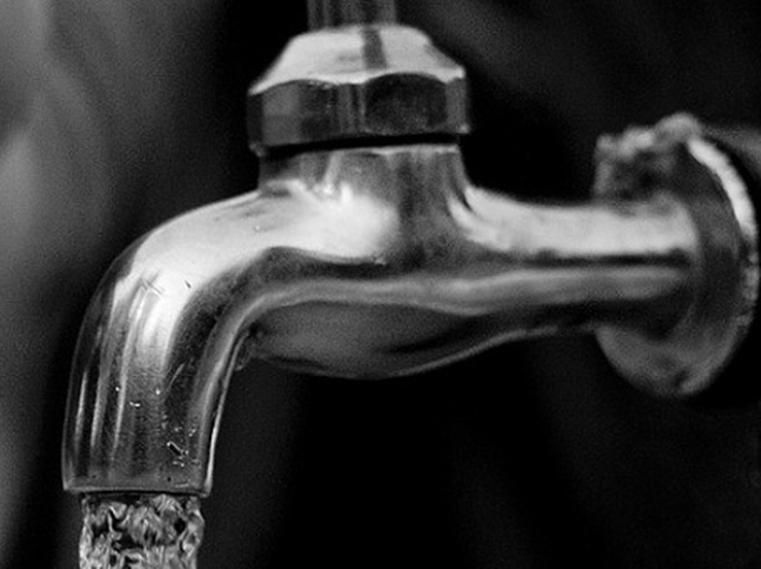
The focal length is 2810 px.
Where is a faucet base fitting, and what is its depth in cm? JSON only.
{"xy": [718, 263], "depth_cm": 41.8}
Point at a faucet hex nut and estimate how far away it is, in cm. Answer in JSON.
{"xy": [357, 89], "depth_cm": 39.1}
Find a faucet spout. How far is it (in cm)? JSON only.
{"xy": [368, 291], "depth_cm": 38.9}
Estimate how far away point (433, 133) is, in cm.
39.5
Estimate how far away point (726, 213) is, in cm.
41.8
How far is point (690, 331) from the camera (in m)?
0.426
